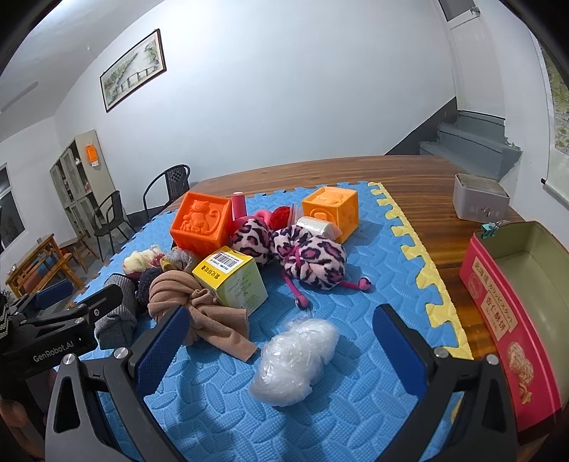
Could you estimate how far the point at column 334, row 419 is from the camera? 4 inches
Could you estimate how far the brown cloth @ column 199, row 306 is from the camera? 7 inches
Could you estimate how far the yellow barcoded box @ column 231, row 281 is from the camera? 7 inches
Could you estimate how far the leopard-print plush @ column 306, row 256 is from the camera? 8 inches
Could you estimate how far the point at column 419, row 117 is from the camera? 55 inches
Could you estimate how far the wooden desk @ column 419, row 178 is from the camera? 18 inches
